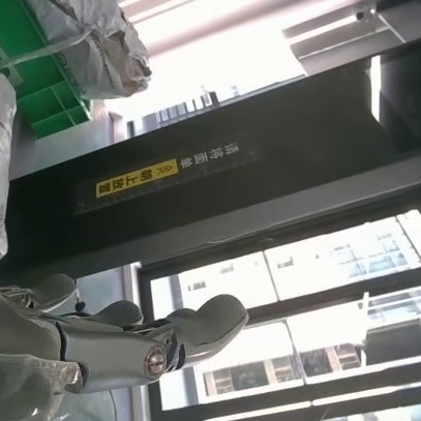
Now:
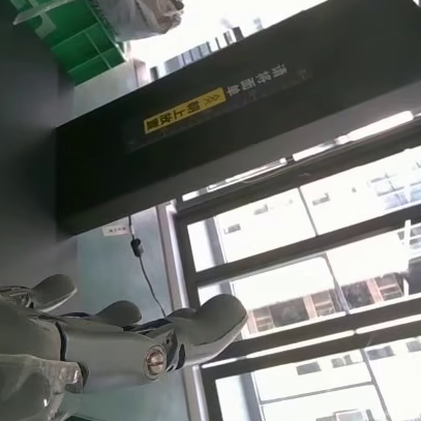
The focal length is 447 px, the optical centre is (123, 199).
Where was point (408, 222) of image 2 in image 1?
[366, 294]
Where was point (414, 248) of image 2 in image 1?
[372, 319]
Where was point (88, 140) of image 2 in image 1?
[41, 197]
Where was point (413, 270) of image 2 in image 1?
[370, 341]
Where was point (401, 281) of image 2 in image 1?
[359, 352]
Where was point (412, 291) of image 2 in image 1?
[369, 362]
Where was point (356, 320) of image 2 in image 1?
[313, 390]
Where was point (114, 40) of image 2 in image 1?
[80, 98]
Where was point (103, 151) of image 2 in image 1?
[54, 211]
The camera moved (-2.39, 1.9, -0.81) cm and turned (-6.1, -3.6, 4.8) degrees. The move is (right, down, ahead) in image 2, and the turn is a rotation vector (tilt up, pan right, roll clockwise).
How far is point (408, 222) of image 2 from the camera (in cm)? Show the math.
Match in image 1: (366, 294)
Lens distortion: small
With the camera's turn undone = (366, 294) rotated by (6.1, 3.6, -4.8) degrees = (405, 226)
Disparity in y = 226 - 222 = 4 px, too small to triangulate
Depth by eye: about 261.9 cm
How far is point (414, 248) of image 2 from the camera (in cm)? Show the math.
Match in image 1: (372, 319)
Lens distortion: small
With the camera's turn undone = (372, 319) rotated by (6.1, 3.6, -4.8) degrees = (412, 250)
Disparity in x = 412 - 414 = -2 px, too small to triangulate
Depth by eye: about 256.5 cm
